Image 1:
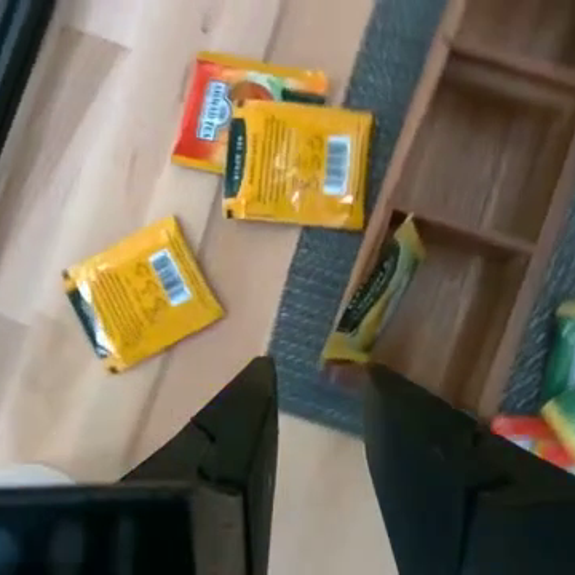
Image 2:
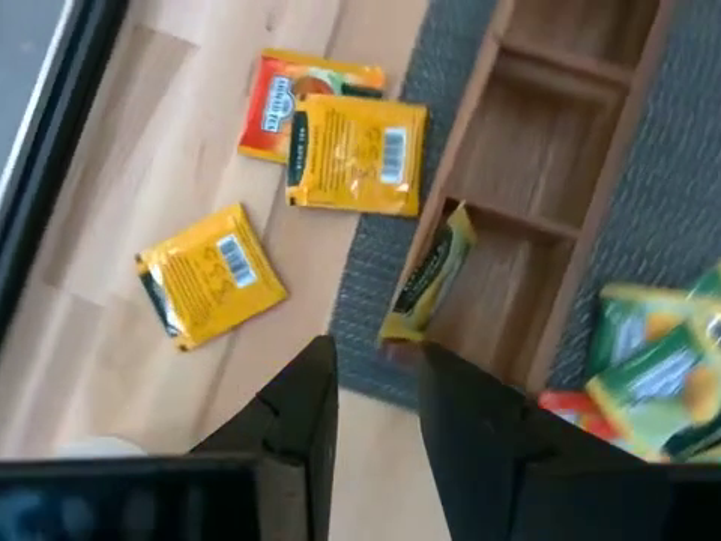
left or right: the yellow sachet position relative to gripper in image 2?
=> Left
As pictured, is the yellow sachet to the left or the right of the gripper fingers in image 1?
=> Left
